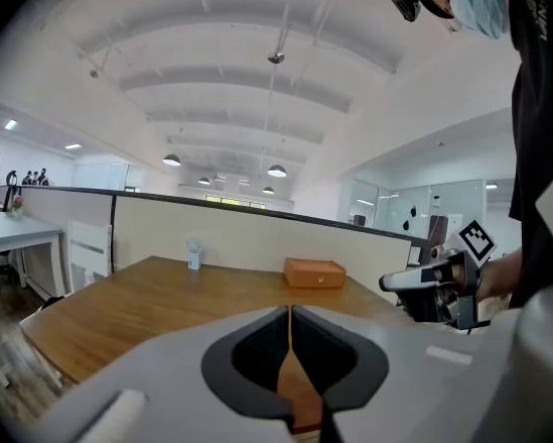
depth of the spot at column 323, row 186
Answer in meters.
About 4.425 meters from the camera.
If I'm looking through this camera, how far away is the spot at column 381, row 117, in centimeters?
I'd say 184.9 centimeters.
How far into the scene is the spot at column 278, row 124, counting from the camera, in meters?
The depth is 3.882 meters.
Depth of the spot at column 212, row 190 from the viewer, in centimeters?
Approximately 581.2 centimeters.
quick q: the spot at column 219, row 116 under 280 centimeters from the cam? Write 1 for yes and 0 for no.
0
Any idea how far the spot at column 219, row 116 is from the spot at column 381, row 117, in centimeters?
Estimated: 395.7 centimeters.
